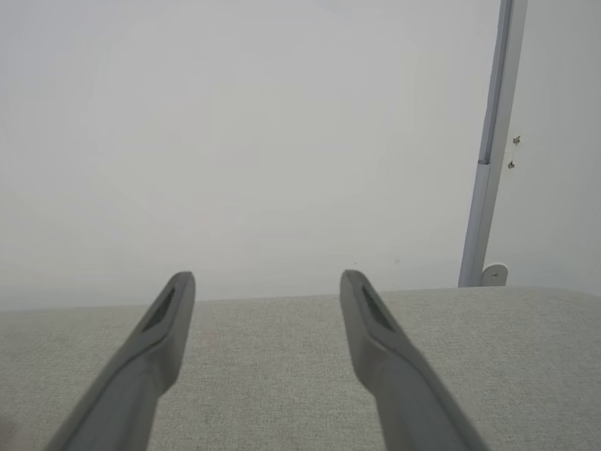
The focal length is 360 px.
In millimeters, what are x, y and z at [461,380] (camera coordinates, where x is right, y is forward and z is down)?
(135, 325, 131)

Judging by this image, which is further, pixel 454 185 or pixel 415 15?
pixel 454 185

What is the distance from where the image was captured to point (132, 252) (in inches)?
22.41

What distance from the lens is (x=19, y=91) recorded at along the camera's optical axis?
17.97 inches

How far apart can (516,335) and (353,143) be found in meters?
0.302

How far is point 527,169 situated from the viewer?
0.636 m

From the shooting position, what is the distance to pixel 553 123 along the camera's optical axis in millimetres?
605

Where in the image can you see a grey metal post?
(489,141)

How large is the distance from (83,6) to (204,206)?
0.308 metres

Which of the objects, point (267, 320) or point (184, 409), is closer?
point (184, 409)

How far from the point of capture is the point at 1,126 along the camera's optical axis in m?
0.472

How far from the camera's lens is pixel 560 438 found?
0.911 ft

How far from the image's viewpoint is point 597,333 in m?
0.384

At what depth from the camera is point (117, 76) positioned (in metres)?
0.463

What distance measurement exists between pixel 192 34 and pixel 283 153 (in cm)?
19.7

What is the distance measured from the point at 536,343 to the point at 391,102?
1.081ft

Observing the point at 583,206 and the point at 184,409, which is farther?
the point at 583,206

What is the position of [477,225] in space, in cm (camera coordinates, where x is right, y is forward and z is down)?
(30.5, 66.4, -0.1)

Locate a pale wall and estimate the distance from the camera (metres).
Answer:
(158, 105), 0.482 metres
